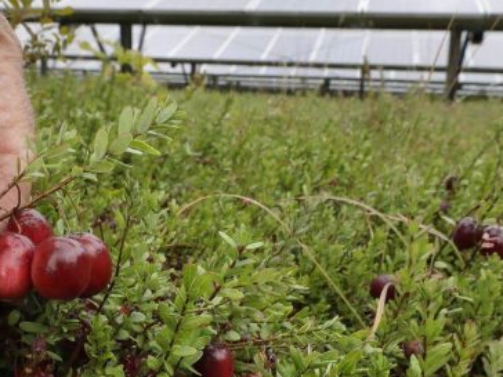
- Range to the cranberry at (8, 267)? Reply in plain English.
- Along the camera's viewing axis, the cranberry at (8, 267) is 18.4 cm out.
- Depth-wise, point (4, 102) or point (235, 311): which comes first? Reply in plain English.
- Depth-wise, of point (4, 102) and point (235, 311), the nearer is point (235, 311).
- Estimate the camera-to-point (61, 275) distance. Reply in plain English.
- Relative to the camera, point (61, 275) sits at a depth of 17.9 cm.
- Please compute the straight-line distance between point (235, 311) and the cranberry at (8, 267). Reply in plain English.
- Going straight from point (235, 311) to the cranberry at (8, 267) covers 7.0 cm.
